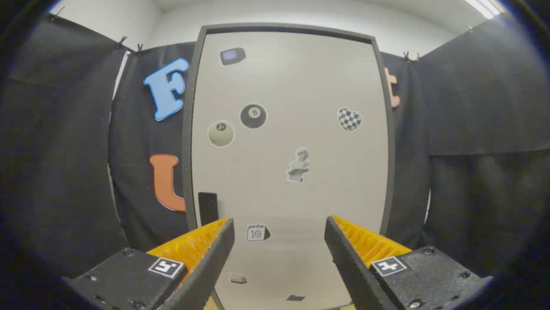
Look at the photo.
Of pixel (310, 197) and pixel (173, 157), the shallower in depth is pixel (310, 197).
Looking through the camera, pixel (237, 6) is about 107 centimeters away.
From the camera's viewpoint, the farther of pixel (266, 141) and pixel (146, 32) is pixel (146, 32).
Looking through the camera, pixel (295, 13) is about 105 centimeters away.
